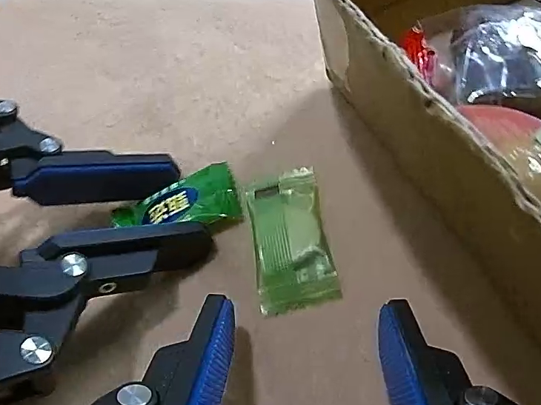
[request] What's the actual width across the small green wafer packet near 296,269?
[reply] 2.2 centimeters.
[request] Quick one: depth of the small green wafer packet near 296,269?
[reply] 13.7 centimeters.
